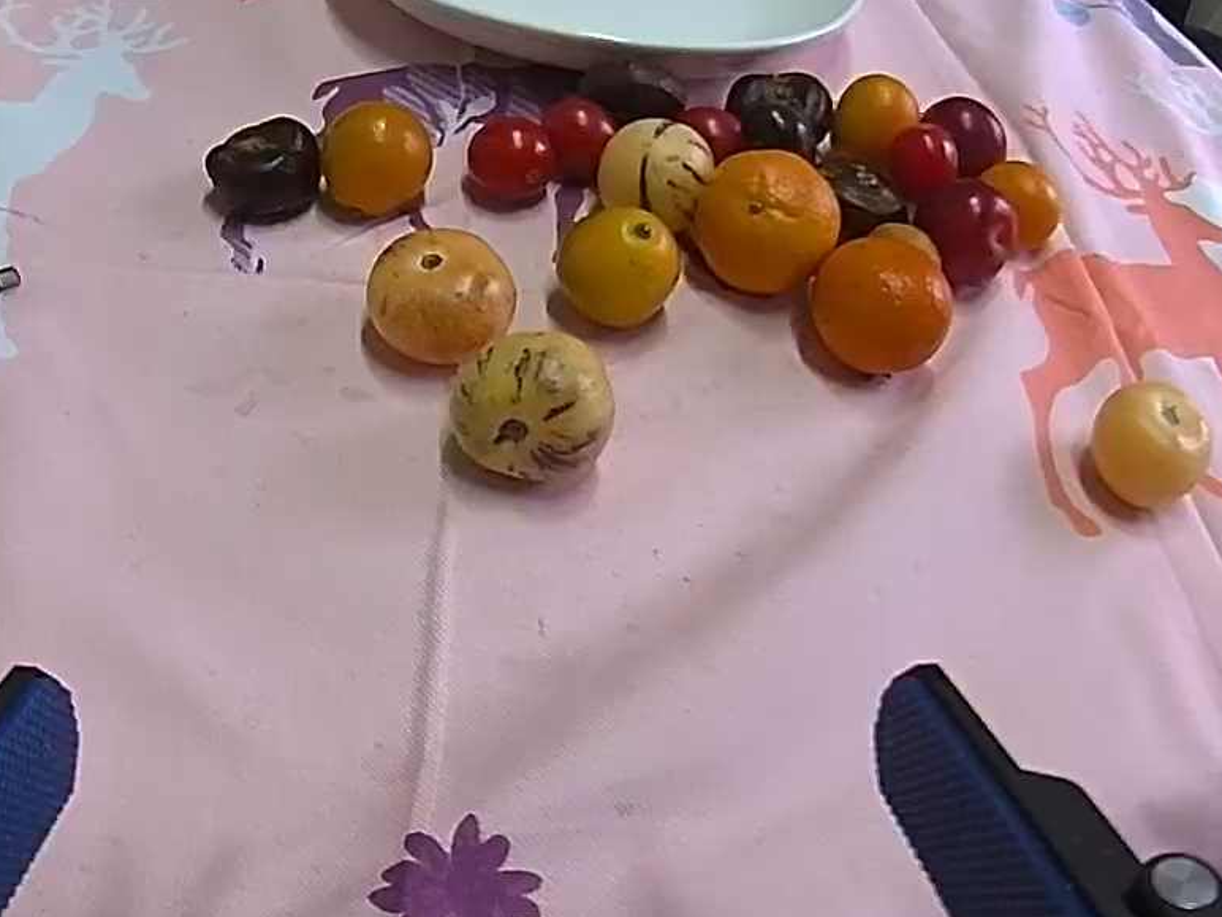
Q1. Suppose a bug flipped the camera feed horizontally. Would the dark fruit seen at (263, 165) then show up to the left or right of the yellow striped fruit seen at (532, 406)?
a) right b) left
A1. a

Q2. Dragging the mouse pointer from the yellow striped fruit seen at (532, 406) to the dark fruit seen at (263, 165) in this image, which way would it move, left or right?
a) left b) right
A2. a

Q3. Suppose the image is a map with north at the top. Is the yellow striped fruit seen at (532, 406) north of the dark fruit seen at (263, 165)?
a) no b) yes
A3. a

